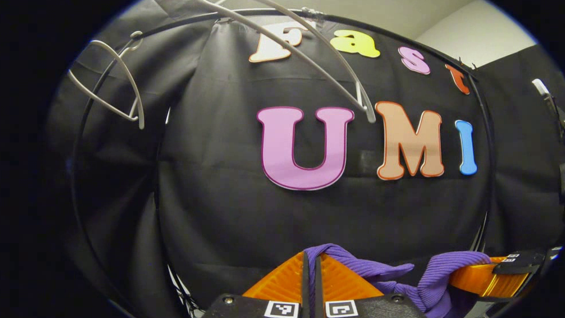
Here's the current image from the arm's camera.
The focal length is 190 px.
Q1. closer one? the surface at (388, 146) / the surface at (355, 64)
A1. the surface at (388, 146)

Q2. closer one? the surface at (373, 233) / the surface at (425, 69)
A2. the surface at (373, 233)

Q3. camera to the surface at (374, 140) distance pls
Report lengths in cm.
A3. 50.1 cm or so.

Q4. From the camera, how far is the surface at (393, 161)? Report lengths in cm.
A4. I'd say 48.3 cm.

Q5. how far is it the surface at (355, 64) to the surface at (388, 146)
Report lengths in cm.
A5. I'd say 38.5 cm.

